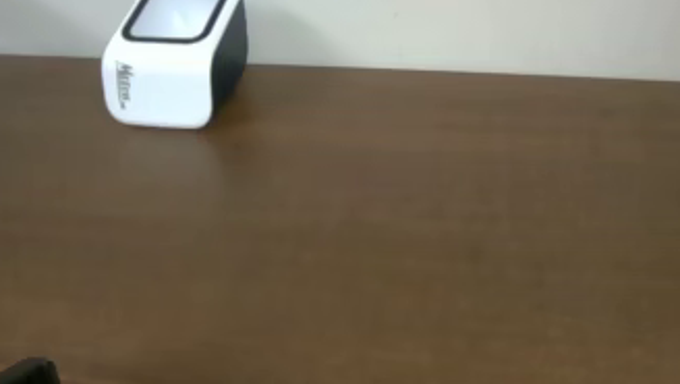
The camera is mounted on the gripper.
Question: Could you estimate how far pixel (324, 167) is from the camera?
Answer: 483mm.

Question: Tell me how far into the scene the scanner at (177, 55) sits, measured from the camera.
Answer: 515mm.

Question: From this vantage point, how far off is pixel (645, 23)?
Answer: 562mm.

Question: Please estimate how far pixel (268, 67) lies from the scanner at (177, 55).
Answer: 141mm.

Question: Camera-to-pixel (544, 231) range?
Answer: 405mm.

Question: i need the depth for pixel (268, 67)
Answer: 643mm.

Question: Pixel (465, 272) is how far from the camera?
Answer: 377mm.

